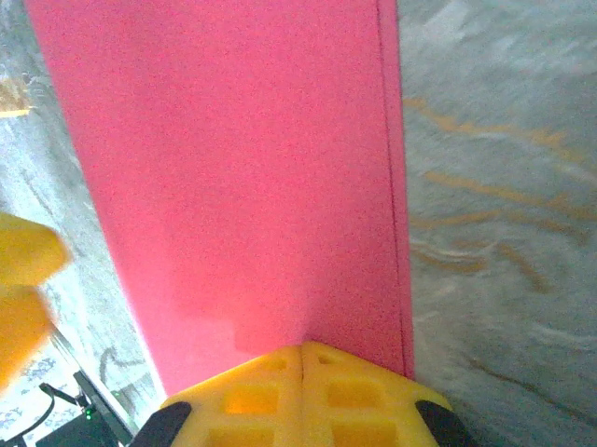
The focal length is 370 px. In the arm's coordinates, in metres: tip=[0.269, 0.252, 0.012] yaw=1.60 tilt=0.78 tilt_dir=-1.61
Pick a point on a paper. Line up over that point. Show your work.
Paper: at (233, 168)
Where the gripper would land: (308, 357)
Offset right in the picture ≈ -0.024 m
Offset up in the picture ≈ 0.047 m
Picture right, in the arm's axes = (cos(yaw), sin(yaw)) = (cos(1.60), sin(1.60)) = (-0.029, 1.000)
Picture up, in the arm's axes = (-sin(yaw), cos(yaw)) = (-1.000, -0.029)
Move = offset right · picture right + offset up · picture up = -0.024 · (-0.029, 1.000) + 0.047 · (-1.000, -0.029) = (-0.046, -0.025) m
New position = tip + move = (0.269, 0.252) + (-0.046, -0.025) = (0.223, 0.227) m
Length of the move = √((-0.046)² + (-0.025)²) = 0.052 m
Lined up before the move (within 0.02 m)? 0.052 ≥ 0.02, so no
